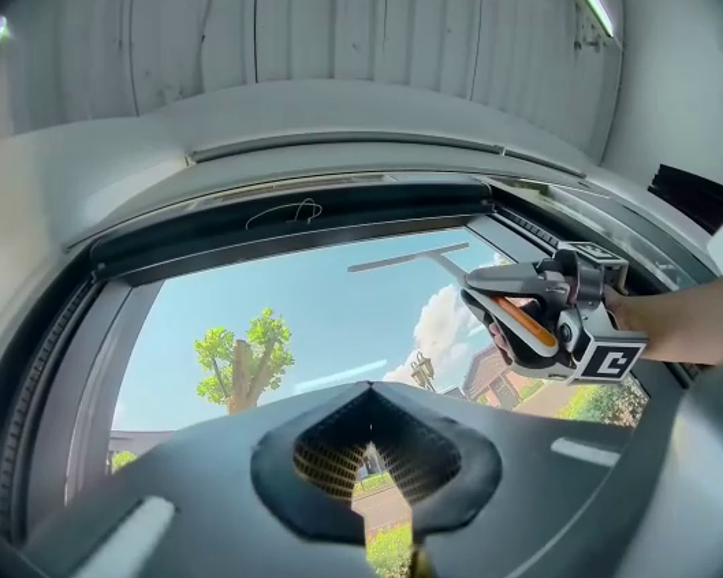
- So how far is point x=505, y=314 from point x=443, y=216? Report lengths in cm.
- About 23.1 cm, straight-line.
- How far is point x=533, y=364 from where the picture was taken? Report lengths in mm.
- Looks like 155 mm.
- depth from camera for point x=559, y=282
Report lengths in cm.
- 15.1 cm, roughly.
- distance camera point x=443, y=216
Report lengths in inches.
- I'd estimate 13.6 in.
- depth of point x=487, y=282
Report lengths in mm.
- It's roughly 190 mm from the lens.
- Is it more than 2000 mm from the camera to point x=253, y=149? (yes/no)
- No.
